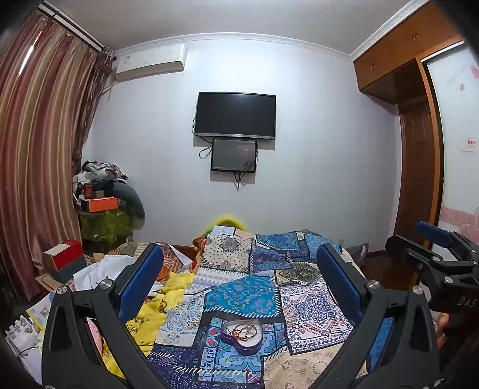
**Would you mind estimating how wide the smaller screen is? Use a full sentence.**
The width across the smaller screen works out to 39 centimetres.

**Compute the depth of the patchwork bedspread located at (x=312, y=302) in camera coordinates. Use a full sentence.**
Relative to the camera, the patchwork bedspread sits at a depth of 42 centimetres.

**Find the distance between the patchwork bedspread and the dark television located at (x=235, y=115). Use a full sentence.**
From the patchwork bedspread to the dark television it is 157 centimetres.

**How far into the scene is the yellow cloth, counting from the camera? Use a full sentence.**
The range from the camera to the yellow cloth is 51 centimetres.

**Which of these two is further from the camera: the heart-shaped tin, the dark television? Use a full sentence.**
Of the heart-shaped tin and the dark television, the one farther from the camera is the dark television.

